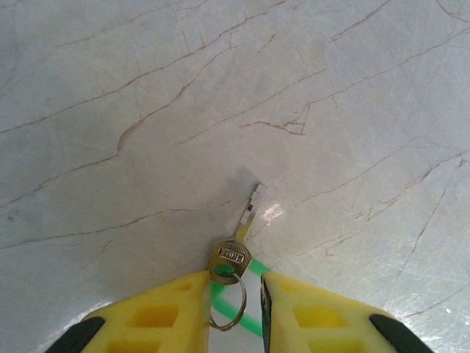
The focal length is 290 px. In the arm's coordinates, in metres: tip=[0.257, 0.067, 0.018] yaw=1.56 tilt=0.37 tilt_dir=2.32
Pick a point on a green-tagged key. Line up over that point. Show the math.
Green-tagged key: pixel (232, 255)
Going straight down, the gripper lands at: (232, 278)
Error right in the picture ≈ 0.000 m
Error up in the picture ≈ 0.008 m
Picture right, in the arm's axes = (cos(yaw), sin(yaw)) = (cos(1.56), sin(1.56)) = (0.011, 1.000)
Picture up, in the arm's axes = (-sin(yaw), cos(yaw)) = (-1.000, 0.011)
Move = error right × picture right + error up × picture up = 0.000 × (0.011, 1.000) + 0.008 × (-1.000, 0.011) = (-0.008, 0.000) m
Goal = tip + move = (0.257, 0.067) + (-0.008, 0.000) = (0.249, 0.067) m
Distance to move = √((-0.008)² + 0.000²) = 0.008 m
Lined up to begin with (within 0.02 m)? 0.008 < 0.02, so yes
